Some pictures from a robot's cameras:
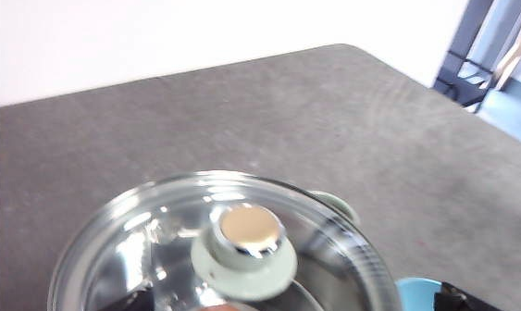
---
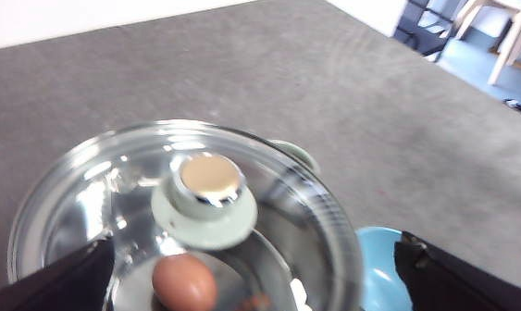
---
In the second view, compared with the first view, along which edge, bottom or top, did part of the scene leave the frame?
top
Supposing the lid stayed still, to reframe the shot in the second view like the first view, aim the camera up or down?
up
